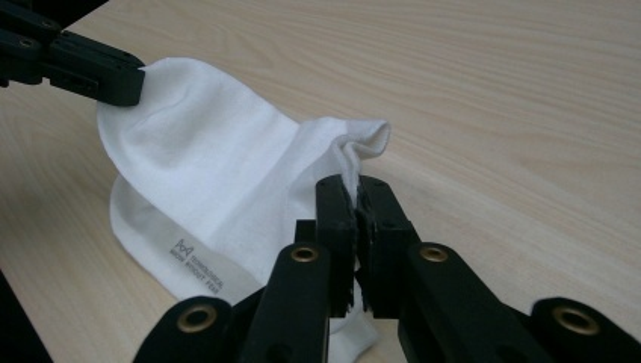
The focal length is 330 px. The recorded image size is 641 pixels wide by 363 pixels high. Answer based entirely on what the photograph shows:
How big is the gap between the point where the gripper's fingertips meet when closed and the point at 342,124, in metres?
0.051

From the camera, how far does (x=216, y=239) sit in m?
0.162

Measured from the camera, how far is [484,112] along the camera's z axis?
0.701ft

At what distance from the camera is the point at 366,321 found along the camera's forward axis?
156 millimetres

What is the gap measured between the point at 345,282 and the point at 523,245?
13.0 cm

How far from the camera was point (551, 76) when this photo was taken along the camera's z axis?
22.1 centimetres

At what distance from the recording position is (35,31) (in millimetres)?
157

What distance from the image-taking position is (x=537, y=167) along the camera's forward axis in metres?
0.186

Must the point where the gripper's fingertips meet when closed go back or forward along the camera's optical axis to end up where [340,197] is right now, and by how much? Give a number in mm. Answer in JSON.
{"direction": "back", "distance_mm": 22}

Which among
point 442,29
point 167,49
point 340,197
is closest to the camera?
point 340,197

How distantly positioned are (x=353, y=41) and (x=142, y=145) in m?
0.189

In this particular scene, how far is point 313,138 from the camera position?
0.161 metres

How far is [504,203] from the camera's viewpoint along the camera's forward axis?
178 millimetres

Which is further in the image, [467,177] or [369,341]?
[467,177]

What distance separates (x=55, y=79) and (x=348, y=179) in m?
0.154

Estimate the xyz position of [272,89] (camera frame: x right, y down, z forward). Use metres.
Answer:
(-0.038, -0.073, 0.263)

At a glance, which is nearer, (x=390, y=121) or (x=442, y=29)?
(x=390, y=121)

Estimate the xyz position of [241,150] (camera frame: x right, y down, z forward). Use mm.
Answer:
(-43, -17, 180)

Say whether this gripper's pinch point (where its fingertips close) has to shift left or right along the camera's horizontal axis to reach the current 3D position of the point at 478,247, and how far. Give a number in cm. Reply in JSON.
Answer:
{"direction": "right", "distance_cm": 7.3}

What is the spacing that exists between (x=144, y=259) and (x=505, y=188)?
0.700 ft

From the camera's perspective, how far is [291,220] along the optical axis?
0.134 m

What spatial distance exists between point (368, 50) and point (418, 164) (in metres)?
0.119

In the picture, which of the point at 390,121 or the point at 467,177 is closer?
the point at 467,177

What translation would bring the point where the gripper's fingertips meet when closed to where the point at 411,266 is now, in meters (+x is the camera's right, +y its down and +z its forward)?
(0.010, 0.011, -0.044)

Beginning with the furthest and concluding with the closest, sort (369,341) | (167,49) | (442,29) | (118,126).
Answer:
(167,49)
(442,29)
(118,126)
(369,341)

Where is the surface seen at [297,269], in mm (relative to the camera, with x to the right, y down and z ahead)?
(-5, 18, 65)
